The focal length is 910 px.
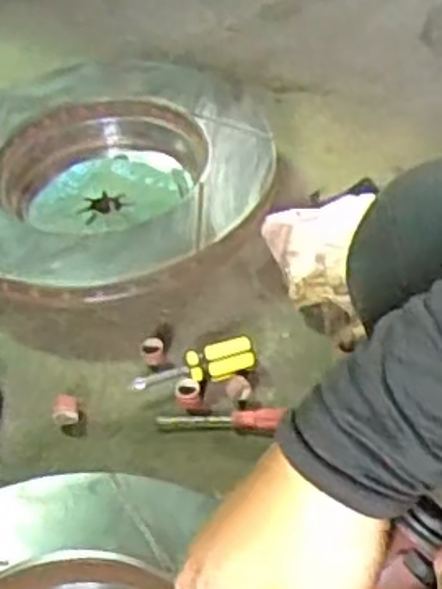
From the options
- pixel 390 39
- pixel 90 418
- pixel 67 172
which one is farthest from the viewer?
pixel 390 39

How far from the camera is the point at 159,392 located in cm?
58.2

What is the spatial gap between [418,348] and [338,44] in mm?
636

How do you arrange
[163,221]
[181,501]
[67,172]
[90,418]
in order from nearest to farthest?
[181,501], [90,418], [163,221], [67,172]

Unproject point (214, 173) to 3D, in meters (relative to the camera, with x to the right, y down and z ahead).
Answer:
(-0.004, -0.085, 0.666)

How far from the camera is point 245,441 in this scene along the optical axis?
21.77 inches

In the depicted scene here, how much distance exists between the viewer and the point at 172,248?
620 millimetres

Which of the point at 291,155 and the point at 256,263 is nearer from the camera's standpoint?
the point at 256,263

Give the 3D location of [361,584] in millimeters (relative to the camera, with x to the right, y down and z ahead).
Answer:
(49, 101, 306)

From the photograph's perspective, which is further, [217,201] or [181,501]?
[217,201]

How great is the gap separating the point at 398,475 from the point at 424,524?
0.130 feet

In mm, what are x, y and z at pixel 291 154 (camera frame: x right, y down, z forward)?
(58, -113, 762)

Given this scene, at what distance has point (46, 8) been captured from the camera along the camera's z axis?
945mm

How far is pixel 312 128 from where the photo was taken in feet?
2.583

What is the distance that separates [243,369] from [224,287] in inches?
3.26

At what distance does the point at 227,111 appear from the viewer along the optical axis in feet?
2.362

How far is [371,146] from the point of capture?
0.771 metres

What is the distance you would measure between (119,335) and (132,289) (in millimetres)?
36

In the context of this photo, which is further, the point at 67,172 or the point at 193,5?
the point at 193,5

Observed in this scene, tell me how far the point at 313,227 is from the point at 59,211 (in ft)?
0.626

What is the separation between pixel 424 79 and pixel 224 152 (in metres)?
0.263

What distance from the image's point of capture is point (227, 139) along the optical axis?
68.7 centimetres

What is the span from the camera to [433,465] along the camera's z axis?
300 millimetres
